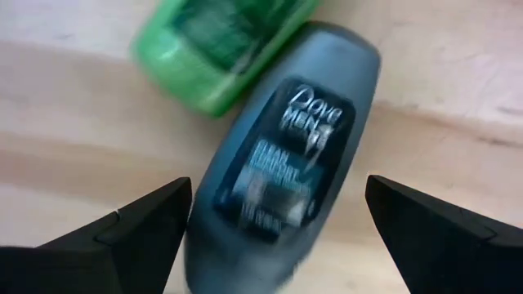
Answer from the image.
How should I move, left or right, to get my gripper in line with the bright green tube seen at (217, 41)?
Left, that's it.
How far back from the lens is the grey oval bottle seen at (281, 163)?
2.9 in or so.
Tell me the sideways distance I'd have to cover to line up with the grey oval bottle seen at (281, 163).
Looks like 0.2 in left.
